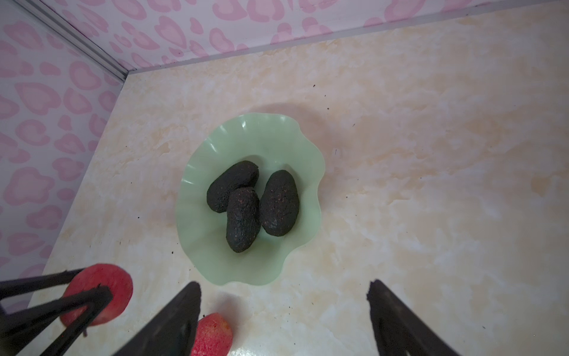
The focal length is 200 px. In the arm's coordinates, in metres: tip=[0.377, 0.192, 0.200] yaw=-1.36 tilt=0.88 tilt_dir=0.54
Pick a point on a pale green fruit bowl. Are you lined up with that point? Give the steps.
Pale green fruit bowl: pixel (255, 136)
Going straight down, the gripper lands at: (332, 268)
Gap right in the image ≈ -0.097 m
Gap up in the image ≈ 0.181 m
Image right, in the arm's axes = (cos(yaw), sin(yaw)) = (cos(-1.36), sin(-1.36)) = (0.209, -0.978)
Image up, in the arm's axes = (-sin(yaw), cos(yaw)) = (0.978, 0.209)
Move = gap right * image right + gap up * image up = -0.097 * (0.209, -0.978) + 0.181 * (0.978, 0.209) = (0.157, 0.133) m
New position = tip + move = (0.377, 0.192) + (0.157, 0.133) = (0.534, 0.325) m
Length of the move = sqrt(0.157^2 + 0.133^2) = 0.206 m
Lined up (within 0.02 m)? 0.206 >= 0.02, so no
